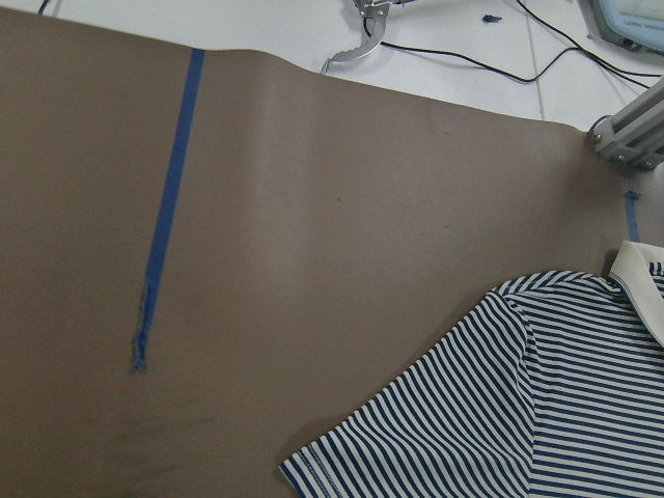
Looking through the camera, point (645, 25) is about 698 mm away.
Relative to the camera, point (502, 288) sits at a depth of 373 mm.
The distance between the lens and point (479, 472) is 317 mm.
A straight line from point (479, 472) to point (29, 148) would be 367 mm long.
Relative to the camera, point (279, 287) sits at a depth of 330 mm.
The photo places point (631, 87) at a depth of 677 mm.
